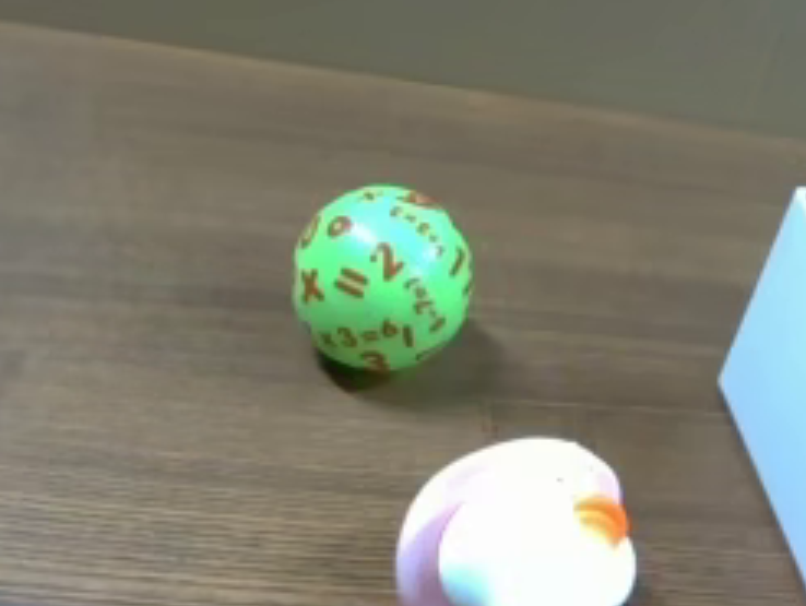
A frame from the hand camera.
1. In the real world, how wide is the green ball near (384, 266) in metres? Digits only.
0.059
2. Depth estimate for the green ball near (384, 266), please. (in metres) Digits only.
0.352
